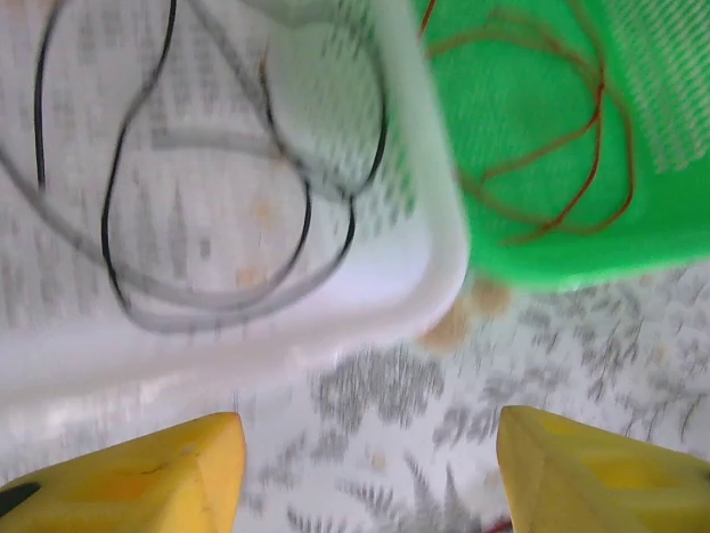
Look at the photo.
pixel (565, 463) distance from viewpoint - 6.7 centimetres
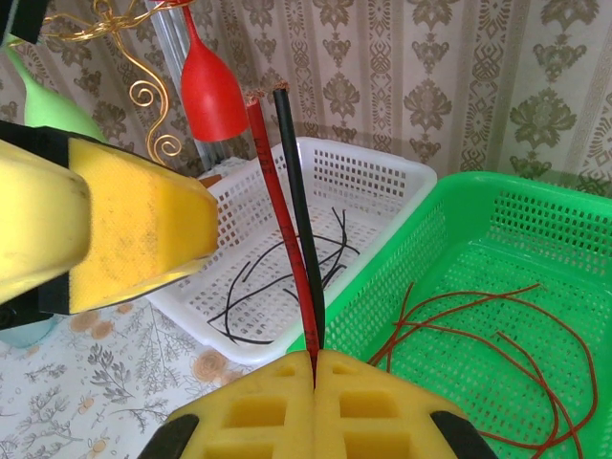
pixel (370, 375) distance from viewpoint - 7.7 centimetres
